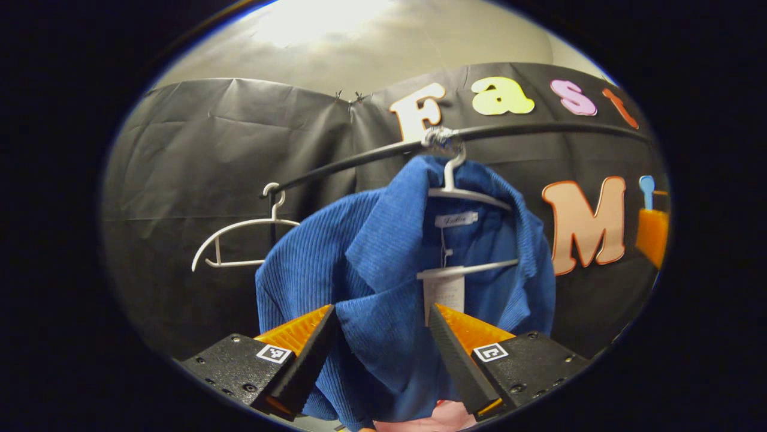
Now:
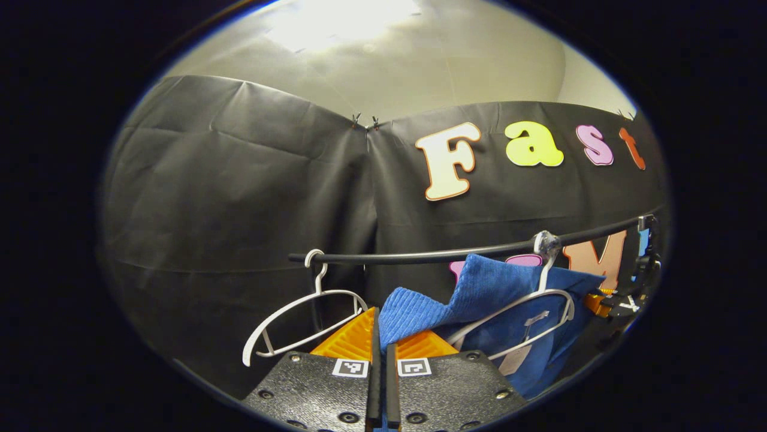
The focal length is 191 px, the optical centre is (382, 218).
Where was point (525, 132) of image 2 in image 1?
[491, 86]
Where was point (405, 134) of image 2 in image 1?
[382, 102]
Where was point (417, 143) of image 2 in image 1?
[391, 107]
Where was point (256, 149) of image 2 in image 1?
[245, 125]
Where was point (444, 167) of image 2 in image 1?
[413, 124]
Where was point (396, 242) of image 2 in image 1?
hidden
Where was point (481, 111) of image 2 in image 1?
[451, 74]
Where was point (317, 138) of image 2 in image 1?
[299, 113]
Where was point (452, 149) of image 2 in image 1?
[420, 107]
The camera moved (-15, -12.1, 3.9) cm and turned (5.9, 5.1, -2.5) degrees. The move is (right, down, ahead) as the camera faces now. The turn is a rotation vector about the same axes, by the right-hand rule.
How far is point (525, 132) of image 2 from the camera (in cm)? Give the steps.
In image 1: (491, 86)
Lens distortion: too large to triangulate
Depth ≈ 49.8 cm
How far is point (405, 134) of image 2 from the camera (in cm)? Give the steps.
In image 1: (382, 102)
Lens distortion: too large to triangulate
Depth ≈ 78.1 cm
